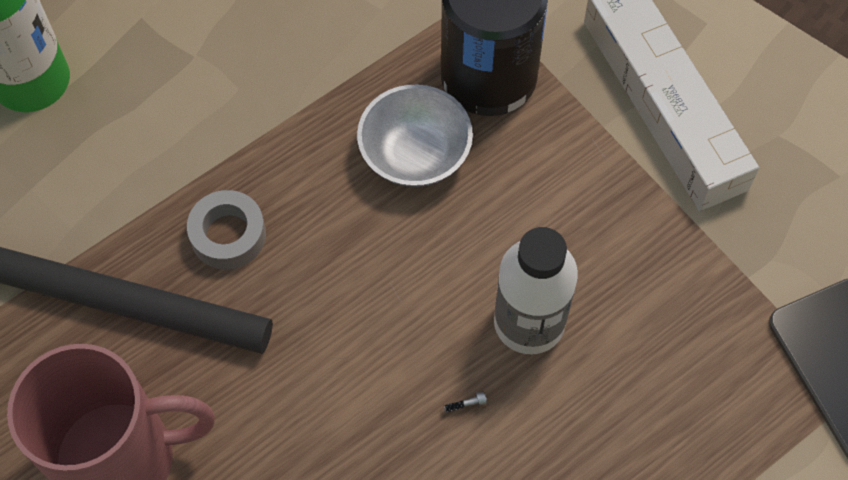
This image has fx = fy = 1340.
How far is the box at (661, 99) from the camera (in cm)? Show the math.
Physical size ≈ 5.3 cm
Edges: (639, 113), (700, 75)
Apparent size = √((700 − 639)² + (113 − 75)²) = 72 px
Depth = focal length × physical size ÷ apparent size = 1340 × 5.3 ÷ 72 = 98.6 cm
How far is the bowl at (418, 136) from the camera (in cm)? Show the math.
Physical size ≈ 8.2 cm
Edges: (358, 136), (471, 136)
Apparent size = 471 − 358 = 113 px
Depth = focal length × physical size ÷ apparent size = 1340 × 8.2 ÷ 113 = 97.2 cm
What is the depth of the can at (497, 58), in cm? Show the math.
Physical size ≈ 7.1 cm
Edges: (441, 58), (539, 58)
Apparent size = 539 − 441 = 98 px
Depth = focal length × physical size ÷ apparent size = 1340 × 7.1 ÷ 98 = 97.1 cm
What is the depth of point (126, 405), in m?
0.915
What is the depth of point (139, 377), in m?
0.927
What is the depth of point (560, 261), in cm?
83.1
